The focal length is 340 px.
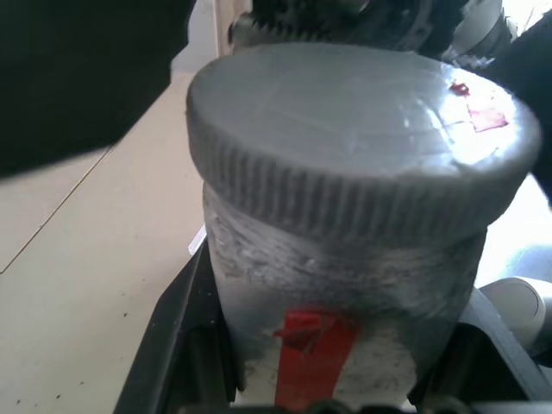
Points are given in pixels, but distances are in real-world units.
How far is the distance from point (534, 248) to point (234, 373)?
40.0 centimetres

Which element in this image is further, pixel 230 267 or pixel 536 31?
pixel 536 31

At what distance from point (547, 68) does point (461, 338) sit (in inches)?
2.83

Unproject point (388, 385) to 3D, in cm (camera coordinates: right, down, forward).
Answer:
(2.1, 3.3, 6.3)

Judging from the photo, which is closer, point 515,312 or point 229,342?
point 229,342

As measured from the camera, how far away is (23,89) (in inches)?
2.79

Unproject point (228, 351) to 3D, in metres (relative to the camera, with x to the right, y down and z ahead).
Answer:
(-0.009, 0.027, 0.064)

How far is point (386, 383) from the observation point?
0.062 m

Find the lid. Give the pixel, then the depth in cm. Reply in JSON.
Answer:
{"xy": [353, 137], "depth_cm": 5.1}

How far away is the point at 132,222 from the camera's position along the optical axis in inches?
12.29

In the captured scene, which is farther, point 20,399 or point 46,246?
point 46,246

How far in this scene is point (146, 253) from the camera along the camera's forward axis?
0.283 m

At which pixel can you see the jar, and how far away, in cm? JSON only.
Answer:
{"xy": [336, 285], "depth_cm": 5.5}

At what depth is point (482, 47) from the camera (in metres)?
0.223

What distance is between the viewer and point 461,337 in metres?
0.062

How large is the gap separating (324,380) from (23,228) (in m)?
0.342

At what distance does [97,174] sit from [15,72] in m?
0.336

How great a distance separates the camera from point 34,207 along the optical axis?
1.073 ft

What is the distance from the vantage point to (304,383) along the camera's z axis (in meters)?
0.061
